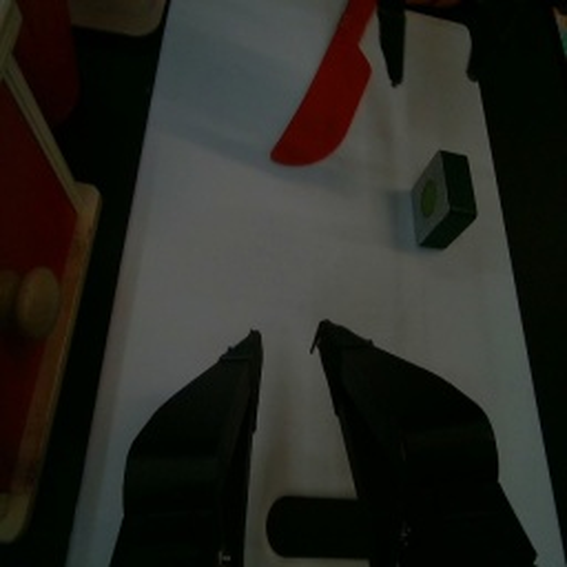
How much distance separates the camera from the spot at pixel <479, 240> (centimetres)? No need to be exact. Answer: 23 cm or so.
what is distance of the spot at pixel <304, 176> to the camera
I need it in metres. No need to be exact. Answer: 0.22 m from the camera.
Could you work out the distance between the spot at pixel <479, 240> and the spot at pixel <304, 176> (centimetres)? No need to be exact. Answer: Somewhere around 12 cm.
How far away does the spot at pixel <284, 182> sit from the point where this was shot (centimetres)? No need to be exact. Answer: The depth is 21 cm.
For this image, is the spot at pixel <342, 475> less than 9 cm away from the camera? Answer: Nope
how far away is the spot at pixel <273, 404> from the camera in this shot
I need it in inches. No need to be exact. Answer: The spot at pixel <273, 404> sits about 7 in away.
